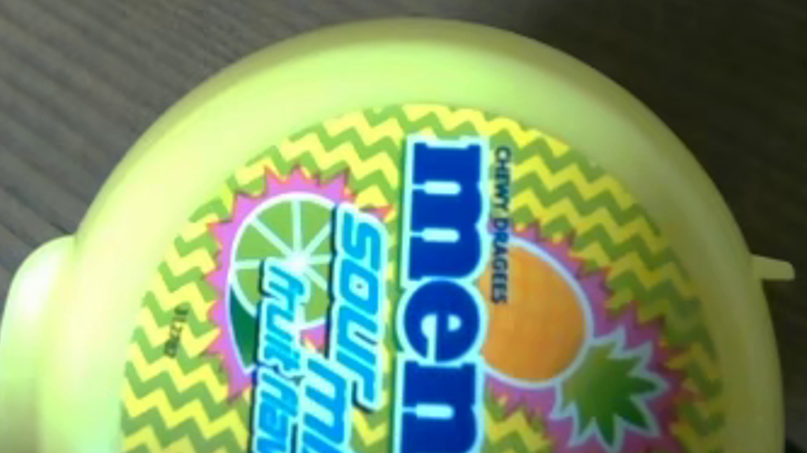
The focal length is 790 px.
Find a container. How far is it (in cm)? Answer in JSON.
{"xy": [388, 333], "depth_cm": 6.3}
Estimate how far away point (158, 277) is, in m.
0.066
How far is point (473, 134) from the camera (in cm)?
6.7
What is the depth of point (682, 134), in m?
0.140
